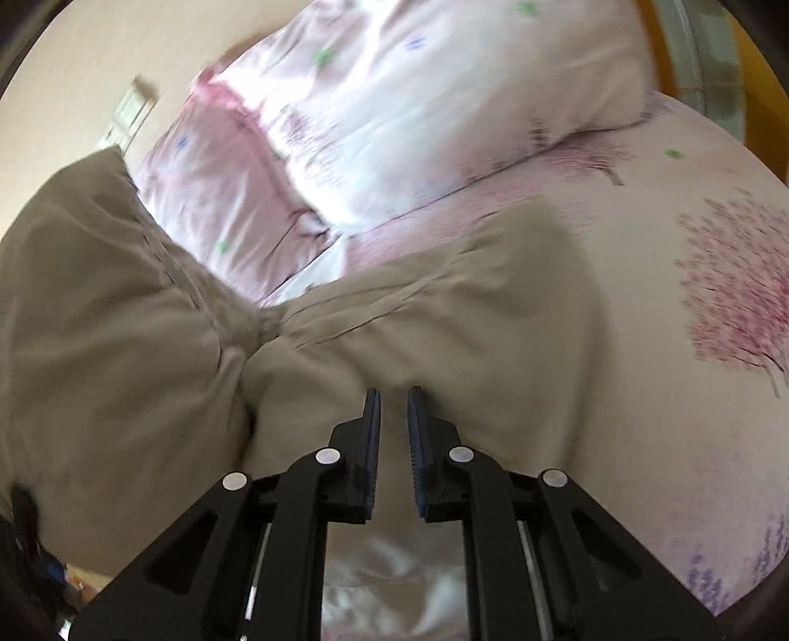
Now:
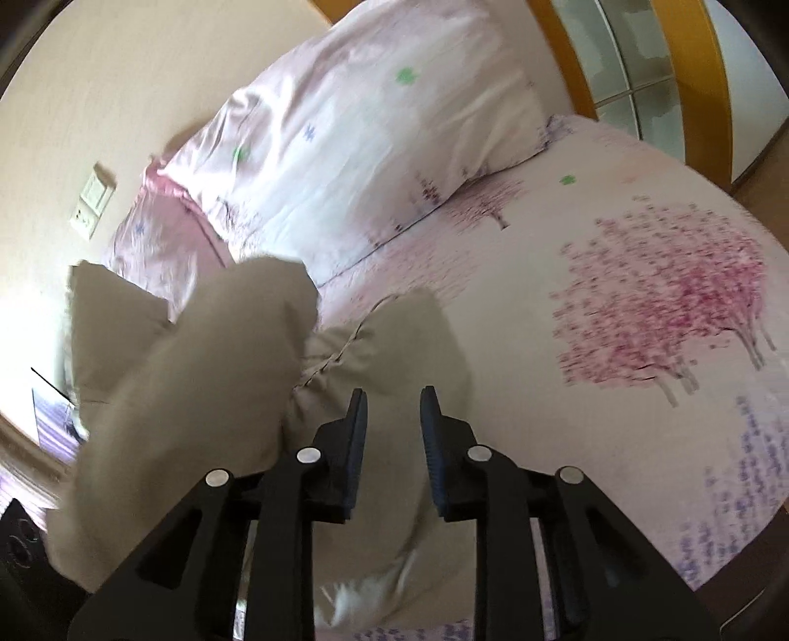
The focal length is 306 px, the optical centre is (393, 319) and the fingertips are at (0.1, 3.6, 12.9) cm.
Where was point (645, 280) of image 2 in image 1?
[753, 269]
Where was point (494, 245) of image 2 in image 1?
[610, 201]
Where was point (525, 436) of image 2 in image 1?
[662, 409]
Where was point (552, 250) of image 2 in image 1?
[670, 218]
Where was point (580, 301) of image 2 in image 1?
[703, 274]
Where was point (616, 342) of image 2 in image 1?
[735, 324]
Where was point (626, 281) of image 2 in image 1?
[739, 265]
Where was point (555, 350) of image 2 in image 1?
[684, 320]
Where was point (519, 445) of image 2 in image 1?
[655, 418]
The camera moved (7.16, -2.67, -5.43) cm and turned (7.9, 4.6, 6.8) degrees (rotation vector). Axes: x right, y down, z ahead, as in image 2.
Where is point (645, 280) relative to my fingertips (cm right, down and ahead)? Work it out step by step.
Same point in image 1: (753, 269)
Lens distortion: too large to triangulate
Estimated depth: about 19.3 cm
Right of the camera: about 21.6 cm
Down from the camera: about -3.4 cm
From the fingertips = (right, down, depth) - fingertips = (21.6, -3.4, 19.3) - (0.1, 3.6, 12.9) = (21.5, -7.0, 6.4) cm
Between the fingers? no
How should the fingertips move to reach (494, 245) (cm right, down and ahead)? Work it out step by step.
Same point in image 1: (610, 201)
Lens distortion: too large to triangulate
Estimated depth: about 31.0 cm
Right of the camera: about 11.0 cm
Down from the camera: about -8.0 cm
From the fingertips = (right, down, depth) - fingertips = (11.0, -8.0, 31.0) - (0.1, 3.6, 12.9) = (10.9, -11.6, 18.1) cm
Between the fingers? no
